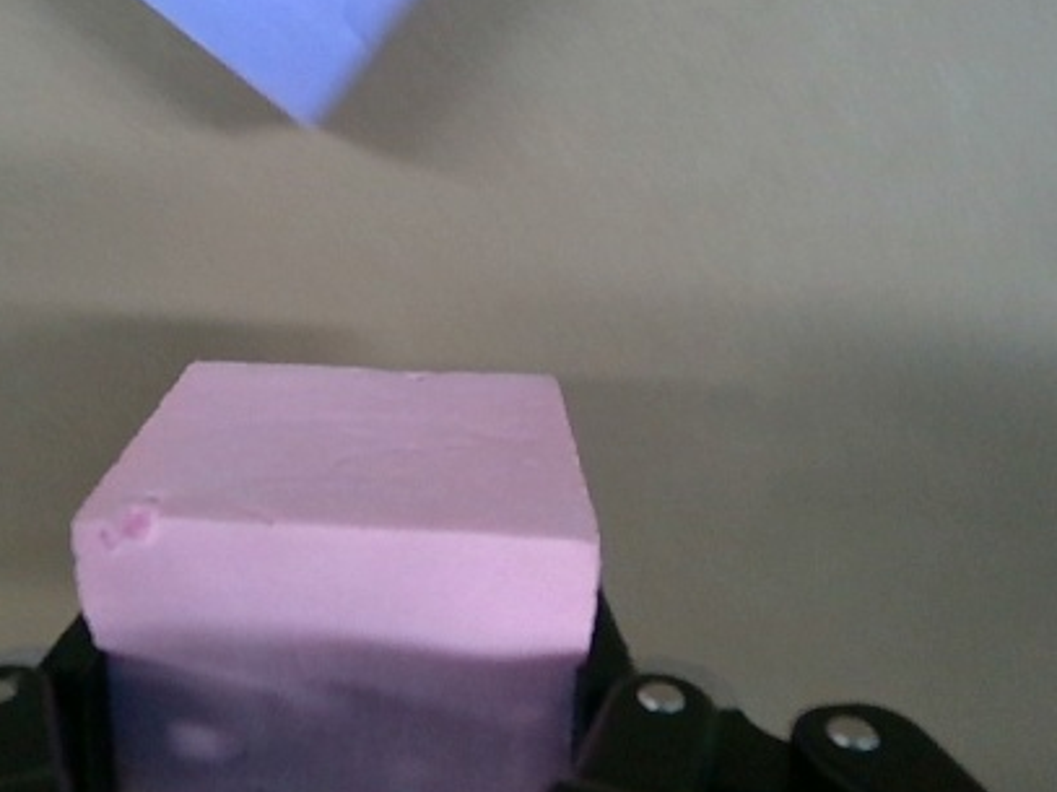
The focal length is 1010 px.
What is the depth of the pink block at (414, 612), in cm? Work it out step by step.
Real span ≈ 6.0 cm
Opposite edges: (87, 612), (593, 612)
Span in pixels = 593 − 87 = 506 px
Distance from the camera = focal length × real span ÷ span in pixels = 1010 × 6.0 ÷ 506 = 12.0 cm
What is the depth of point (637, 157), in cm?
25.7
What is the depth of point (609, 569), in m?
0.27
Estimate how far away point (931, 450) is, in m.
0.27
